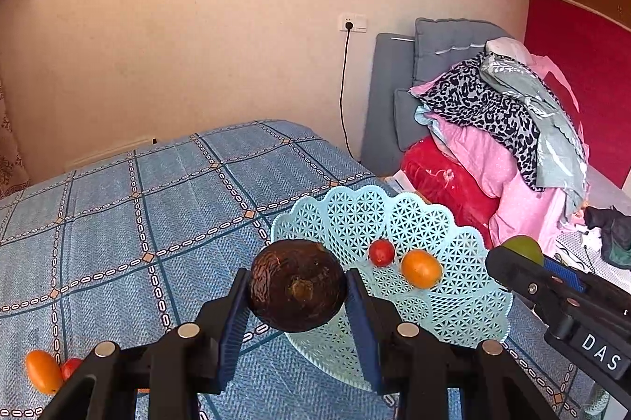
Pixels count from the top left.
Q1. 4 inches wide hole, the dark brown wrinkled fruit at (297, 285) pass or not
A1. yes

